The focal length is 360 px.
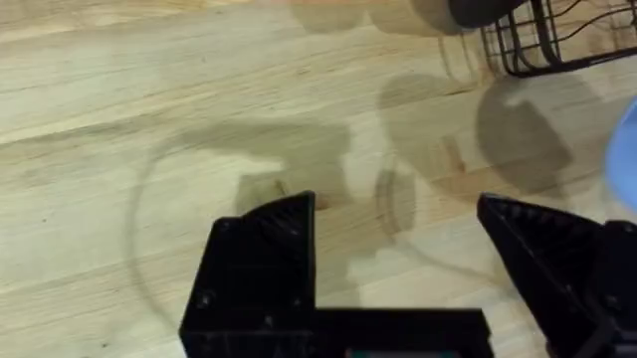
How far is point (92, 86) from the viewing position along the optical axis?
35.6 centimetres

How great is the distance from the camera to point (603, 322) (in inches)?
4.40

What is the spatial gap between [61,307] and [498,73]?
1.730 feet

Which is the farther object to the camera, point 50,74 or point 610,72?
point 610,72

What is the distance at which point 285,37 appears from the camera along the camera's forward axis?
0.384 metres

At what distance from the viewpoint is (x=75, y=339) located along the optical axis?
354 millimetres

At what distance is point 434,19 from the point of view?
40.9cm

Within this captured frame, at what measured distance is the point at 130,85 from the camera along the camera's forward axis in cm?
36.1

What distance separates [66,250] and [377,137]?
13.20 inches

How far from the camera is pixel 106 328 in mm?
358

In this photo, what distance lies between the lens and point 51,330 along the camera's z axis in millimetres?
351

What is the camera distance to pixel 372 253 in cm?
40.0

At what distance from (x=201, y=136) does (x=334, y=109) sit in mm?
143

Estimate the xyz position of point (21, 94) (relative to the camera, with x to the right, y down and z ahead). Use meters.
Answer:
(-0.281, -0.084, 0.346)

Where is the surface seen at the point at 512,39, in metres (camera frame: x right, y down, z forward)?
(0.228, -0.167, 0.421)

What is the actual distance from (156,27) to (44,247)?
242 millimetres

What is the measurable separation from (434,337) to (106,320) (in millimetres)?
367

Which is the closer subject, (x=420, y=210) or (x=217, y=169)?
(x=217, y=169)

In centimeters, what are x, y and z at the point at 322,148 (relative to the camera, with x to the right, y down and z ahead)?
(0.8, -3.7, 39.1)

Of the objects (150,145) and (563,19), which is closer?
(150,145)

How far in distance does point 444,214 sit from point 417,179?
0.168ft
